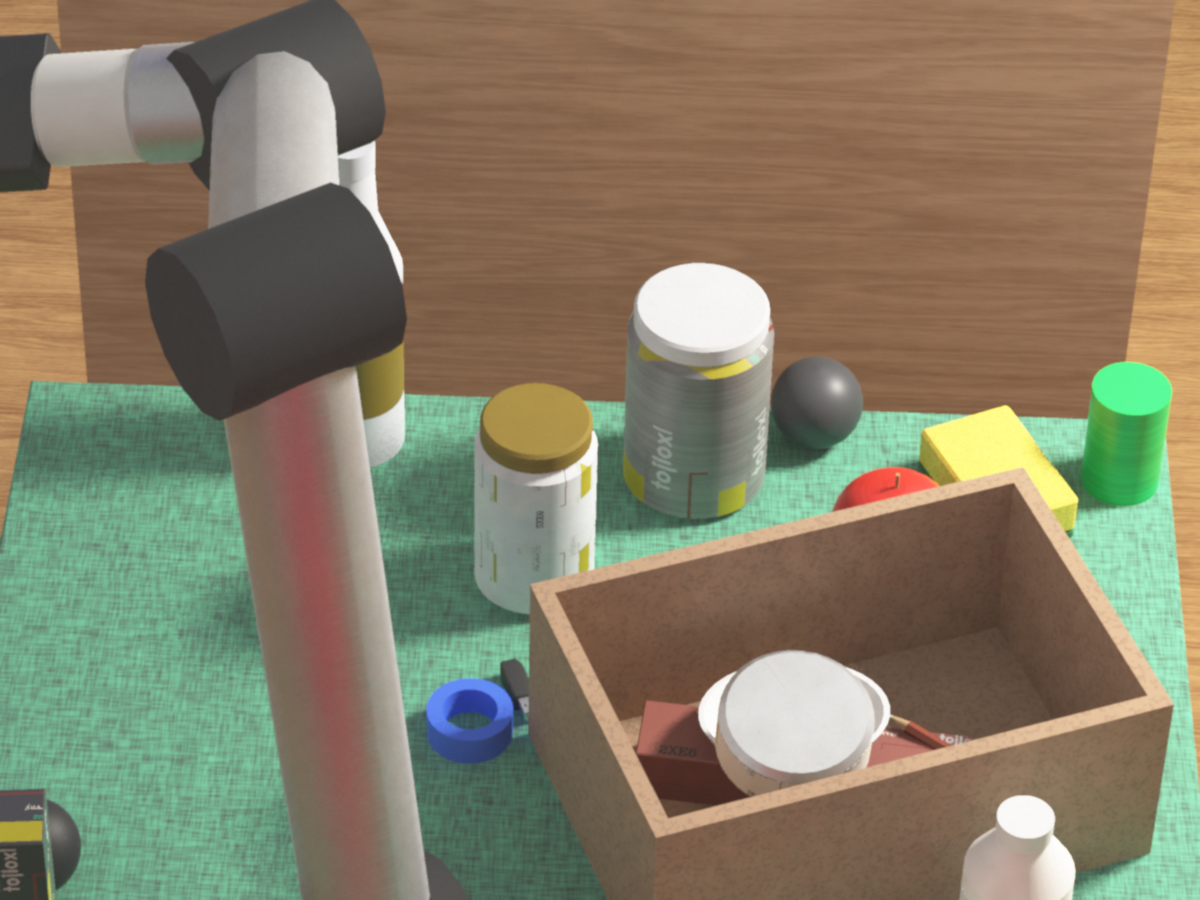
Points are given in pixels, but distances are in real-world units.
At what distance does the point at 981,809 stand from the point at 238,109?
22.22 inches

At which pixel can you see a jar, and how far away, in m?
(697, 391), 2.551 m

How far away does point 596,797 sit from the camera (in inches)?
93.62

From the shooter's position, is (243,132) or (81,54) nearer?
(243,132)

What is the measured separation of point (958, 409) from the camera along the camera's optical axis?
305.9 centimetres

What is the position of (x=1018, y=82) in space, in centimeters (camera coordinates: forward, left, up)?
(286.2, -27.6, 24.2)

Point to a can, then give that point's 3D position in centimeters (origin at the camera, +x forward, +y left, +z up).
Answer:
(792, 722), at (234.5, -10.4, -14.7)

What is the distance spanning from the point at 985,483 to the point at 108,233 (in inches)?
29.97

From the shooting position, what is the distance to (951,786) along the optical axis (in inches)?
91.96

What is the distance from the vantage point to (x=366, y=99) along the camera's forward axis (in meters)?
2.278

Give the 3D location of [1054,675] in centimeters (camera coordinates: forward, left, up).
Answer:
(249.0, -26.0, -12.9)

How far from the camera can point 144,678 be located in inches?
99.28

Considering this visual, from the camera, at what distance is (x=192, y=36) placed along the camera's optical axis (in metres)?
2.857

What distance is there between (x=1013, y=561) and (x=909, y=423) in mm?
207

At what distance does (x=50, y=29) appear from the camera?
4257 millimetres

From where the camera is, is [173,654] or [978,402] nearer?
[173,654]

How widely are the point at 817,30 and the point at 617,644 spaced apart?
1.828 feet

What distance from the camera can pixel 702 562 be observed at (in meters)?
2.436
